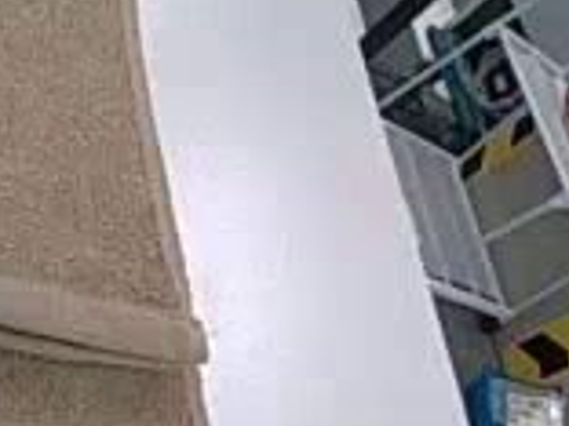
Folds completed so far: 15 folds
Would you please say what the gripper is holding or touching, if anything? No gripper fingers can be clearly made out in the photo, so I can't see it holding or touching anything.
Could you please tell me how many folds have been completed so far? So far, 15 folds have been completed.
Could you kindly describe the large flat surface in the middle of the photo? It is a smooth, plain white surface, like a tabletop.
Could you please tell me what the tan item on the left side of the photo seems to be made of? It seems to be made of a soft, textured fabric.
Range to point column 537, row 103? 189.5 cm from the camera.
